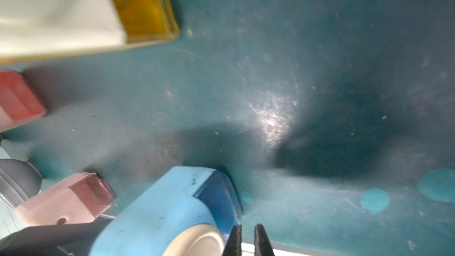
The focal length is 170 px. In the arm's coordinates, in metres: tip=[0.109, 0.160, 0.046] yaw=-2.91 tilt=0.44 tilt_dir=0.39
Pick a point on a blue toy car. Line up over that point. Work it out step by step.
Blue toy car: pixel (219, 197)
Where the gripper would land: (265, 187)
Error right in the picture ≈ -0.028 m
Error up in the picture ≈ -0.006 m
Picture right, in the arm's axes = (cos(yaw), sin(yaw)) = (cos(-2.91), sin(-2.91)) = (-0.973, -0.230)
Picture up, in the arm's axes = (-sin(yaw), cos(yaw)) = (0.230, -0.973)
Move = error right × picture right + error up × picture up = -0.028 × (-0.973, -0.230) + (-0.006) × (0.230, -0.973) = (0.026, 0.012) m
New position = tip + move = (0.109, 0.160) + (0.026, 0.012) = (0.135, 0.172) m
Length of the move = √(0.026² + 0.012²) = 0.029 m
Lined up before moving (within 0.02 m)? 0.029 ≥ 0.02, so no
